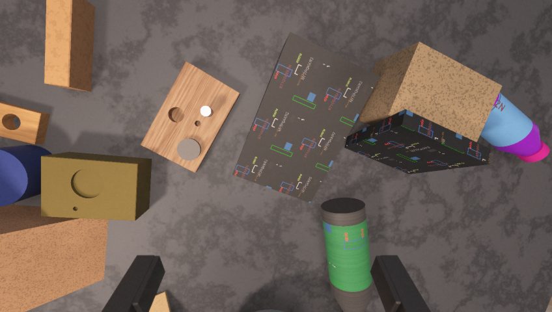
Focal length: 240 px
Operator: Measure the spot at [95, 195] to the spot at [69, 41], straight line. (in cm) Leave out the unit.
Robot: 15
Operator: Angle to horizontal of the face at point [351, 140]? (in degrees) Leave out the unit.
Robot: 90
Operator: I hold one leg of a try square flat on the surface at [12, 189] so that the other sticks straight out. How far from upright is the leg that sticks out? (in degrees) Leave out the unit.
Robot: 0
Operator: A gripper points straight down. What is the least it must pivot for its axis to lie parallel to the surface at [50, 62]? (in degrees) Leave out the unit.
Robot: 90
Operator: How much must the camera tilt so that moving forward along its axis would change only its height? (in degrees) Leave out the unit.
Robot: 11
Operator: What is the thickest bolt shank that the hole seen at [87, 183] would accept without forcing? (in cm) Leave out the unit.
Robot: 3
